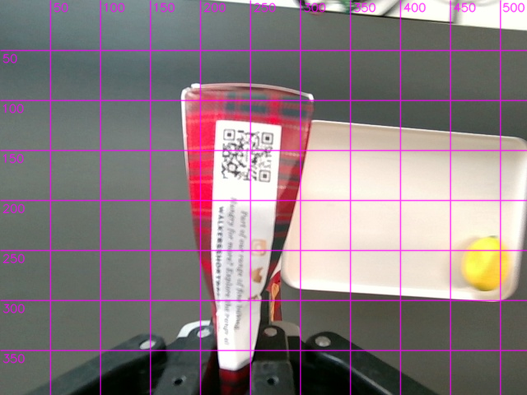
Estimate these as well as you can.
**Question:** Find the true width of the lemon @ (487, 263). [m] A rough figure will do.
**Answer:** 0.07 m.

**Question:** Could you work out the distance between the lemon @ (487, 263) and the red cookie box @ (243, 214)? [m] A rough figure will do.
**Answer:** 0.51 m.

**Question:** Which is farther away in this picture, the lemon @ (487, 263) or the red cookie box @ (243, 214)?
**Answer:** The lemon.

